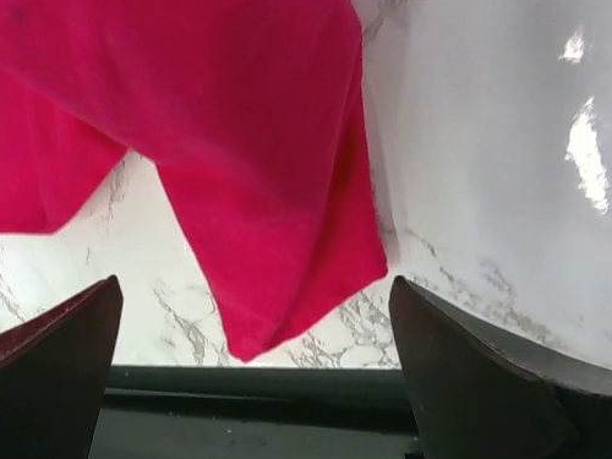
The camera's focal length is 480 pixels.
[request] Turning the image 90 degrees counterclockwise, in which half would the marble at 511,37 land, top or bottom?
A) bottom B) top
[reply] B
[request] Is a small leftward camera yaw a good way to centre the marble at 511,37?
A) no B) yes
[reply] A
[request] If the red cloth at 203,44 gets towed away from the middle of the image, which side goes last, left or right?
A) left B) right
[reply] B
